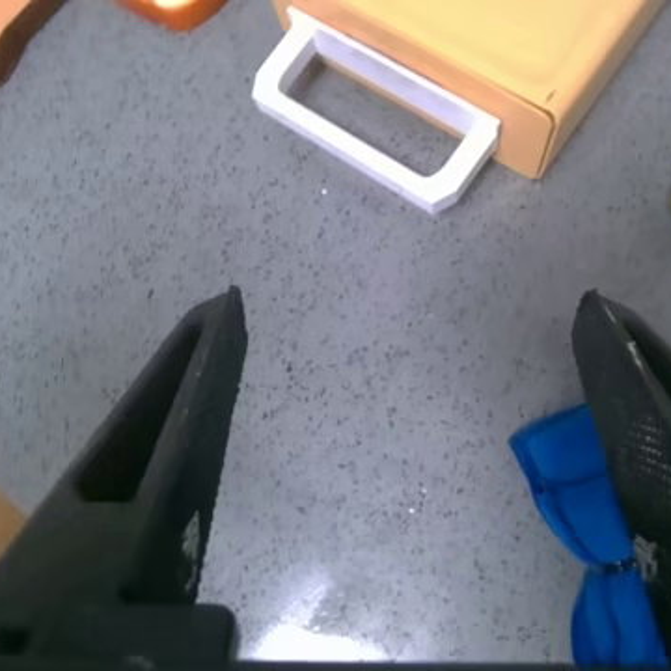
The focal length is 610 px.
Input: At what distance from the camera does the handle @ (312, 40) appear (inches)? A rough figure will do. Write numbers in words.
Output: fifteen inches
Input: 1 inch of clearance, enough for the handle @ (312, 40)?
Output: no
